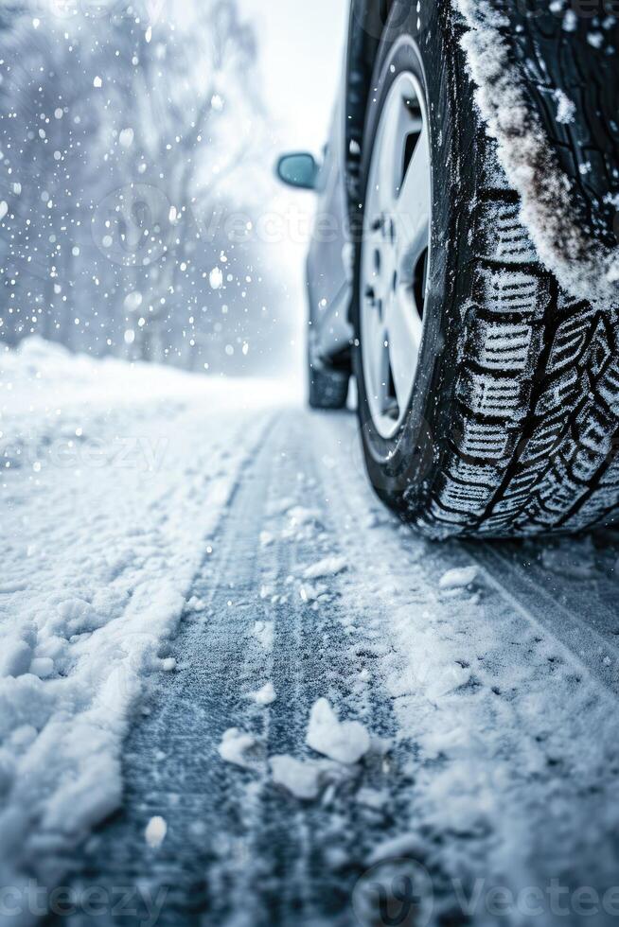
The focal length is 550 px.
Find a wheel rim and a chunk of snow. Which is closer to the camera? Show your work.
Wheel rim: pixel (397, 253), depth ≈ 61.6 cm
Chunk of snow: pixel (336, 735), depth ≈ 37.5 cm
Depths: 37.5 < 61.6
Closer to the camera: chunk of snow
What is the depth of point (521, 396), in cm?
44.2
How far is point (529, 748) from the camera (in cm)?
36.3
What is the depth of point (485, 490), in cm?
49.2
